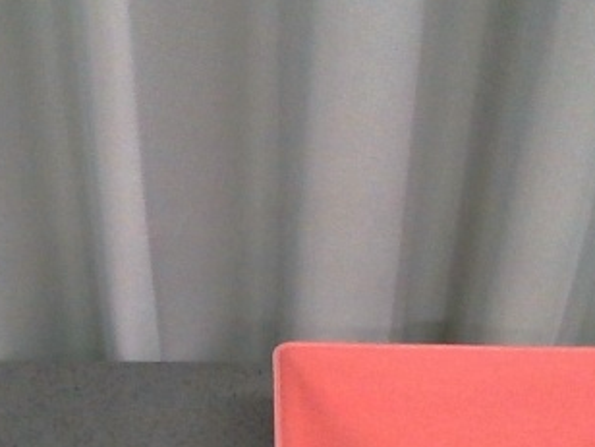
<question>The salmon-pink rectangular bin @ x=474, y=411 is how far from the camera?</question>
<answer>51.8 cm.</answer>
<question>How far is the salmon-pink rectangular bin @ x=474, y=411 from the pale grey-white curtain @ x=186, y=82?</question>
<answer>30.8 cm.</answer>
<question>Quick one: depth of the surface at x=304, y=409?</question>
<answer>51.1 cm.</answer>
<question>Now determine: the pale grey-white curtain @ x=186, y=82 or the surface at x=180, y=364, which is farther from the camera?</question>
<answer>The surface at x=180, y=364.</answer>
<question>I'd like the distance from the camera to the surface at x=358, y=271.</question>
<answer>63.6 cm.</answer>
